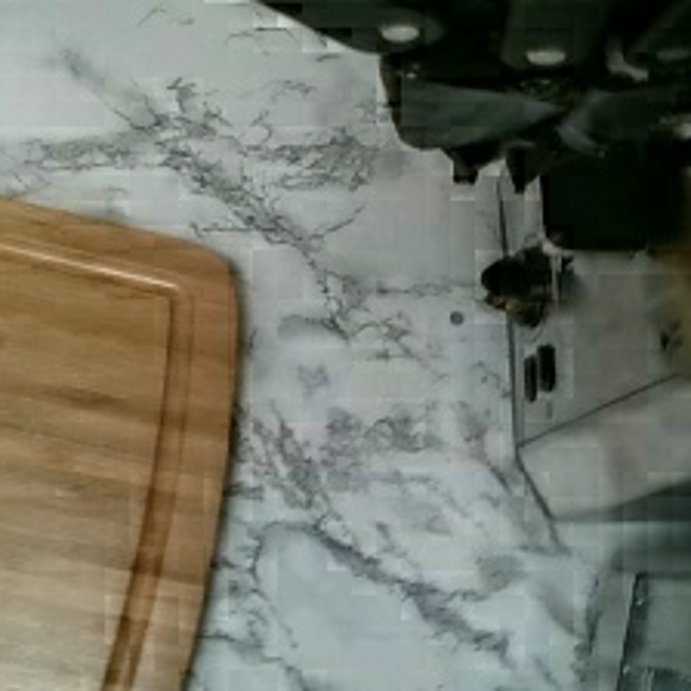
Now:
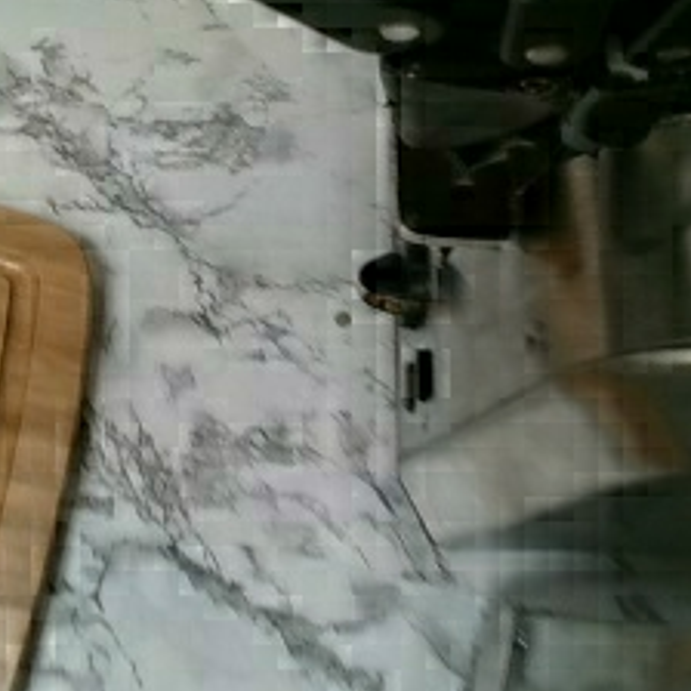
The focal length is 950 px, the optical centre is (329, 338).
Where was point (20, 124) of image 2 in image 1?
[162, 158]
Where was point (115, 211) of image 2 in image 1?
[250, 230]
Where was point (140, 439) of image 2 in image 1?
[282, 433]
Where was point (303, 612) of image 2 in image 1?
[433, 581]
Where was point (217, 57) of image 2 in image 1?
[331, 84]
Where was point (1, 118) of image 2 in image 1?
[146, 154]
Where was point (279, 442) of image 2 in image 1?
[404, 432]
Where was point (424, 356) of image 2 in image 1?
[546, 351]
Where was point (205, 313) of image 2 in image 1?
[333, 318]
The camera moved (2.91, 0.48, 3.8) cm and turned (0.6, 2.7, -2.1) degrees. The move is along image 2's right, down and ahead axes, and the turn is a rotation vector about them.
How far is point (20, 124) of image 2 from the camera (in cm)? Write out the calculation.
In image 1: (162, 158)
Lens distortion: small
Corrected for the turn = (162, 158) rotated by (-0.6, -2.7, 2.1) degrees = (122, 160)
Disparity in x = 122 - 20 = 102 px
Pixels from centre = 122 - 329 = -207 px
Depth = (focal length * move right - pixels from centre * move ahead) / disparity = (950 * 2.91 - (-207) * 3.8) / 102 = (2764.5 - (-786.6)) / 102 = 3551.1 / 102 = 34.8 cm
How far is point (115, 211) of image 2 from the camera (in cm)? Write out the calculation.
In image 1: (250, 230)
Lens distortion: small
Corrected for the turn = (250, 230) rotated by (-0.6, -2.7, 2.1) degrees = (209, 236)
Disparity in x = 209 - 115 = 94 px
Pixels from centre = 209 - 329 = -120 px
Depth = (focal length * move right - pixels from centre * move ahead) / disparity = (950 * 2.91 - (-120) * 3.8) / 94 = (2764.5 - (-456)) / 94 = 3220.5 / 94 = 34.3 cm
